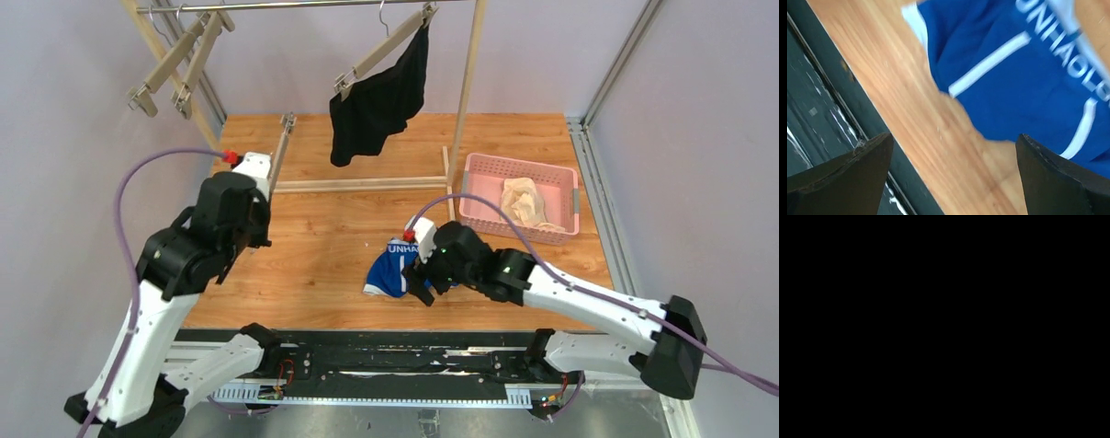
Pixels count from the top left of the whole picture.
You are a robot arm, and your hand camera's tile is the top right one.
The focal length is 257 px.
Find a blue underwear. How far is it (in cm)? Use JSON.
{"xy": [1024, 83], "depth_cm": 22.5}
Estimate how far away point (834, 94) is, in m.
0.290
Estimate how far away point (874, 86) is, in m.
0.282
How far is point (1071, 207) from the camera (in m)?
0.074
